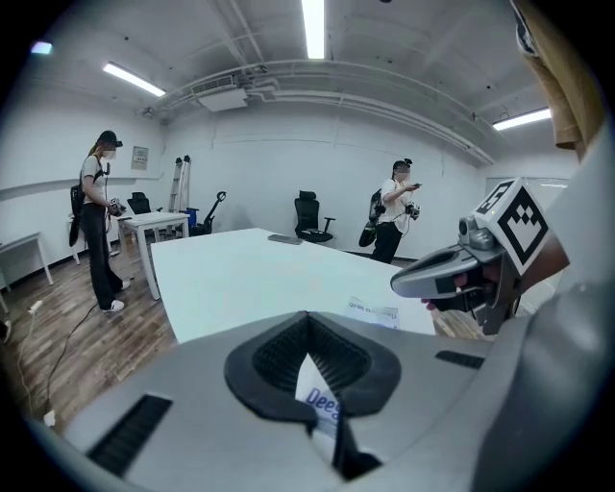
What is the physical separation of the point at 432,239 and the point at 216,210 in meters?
5.063

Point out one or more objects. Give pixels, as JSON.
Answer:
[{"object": "pack", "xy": [318, 396]}]

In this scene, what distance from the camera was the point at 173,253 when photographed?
38.7 centimetres

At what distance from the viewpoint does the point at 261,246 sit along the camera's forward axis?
57.8cm

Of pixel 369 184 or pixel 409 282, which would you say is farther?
pixel 369 184

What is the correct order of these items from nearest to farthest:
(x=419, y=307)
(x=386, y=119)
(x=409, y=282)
(x=409, y=282), (x=419, y=307), (x=386, y=119)

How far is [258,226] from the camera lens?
2.981 meters

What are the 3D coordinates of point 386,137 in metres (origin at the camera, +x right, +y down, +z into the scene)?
(1.638, -2.162, 2.350)

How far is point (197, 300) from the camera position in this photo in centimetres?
22.1

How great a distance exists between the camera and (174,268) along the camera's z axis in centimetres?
30.2

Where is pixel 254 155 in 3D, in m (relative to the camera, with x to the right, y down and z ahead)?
(-1.058, -1.804, 2.594)

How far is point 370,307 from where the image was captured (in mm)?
256

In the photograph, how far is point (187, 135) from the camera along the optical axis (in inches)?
96.96

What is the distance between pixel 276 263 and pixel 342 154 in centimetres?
286.5

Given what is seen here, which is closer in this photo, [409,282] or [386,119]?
[409,282]

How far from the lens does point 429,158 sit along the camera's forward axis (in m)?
2.361

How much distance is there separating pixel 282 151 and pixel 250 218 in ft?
4.987

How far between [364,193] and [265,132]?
2359 millimetres
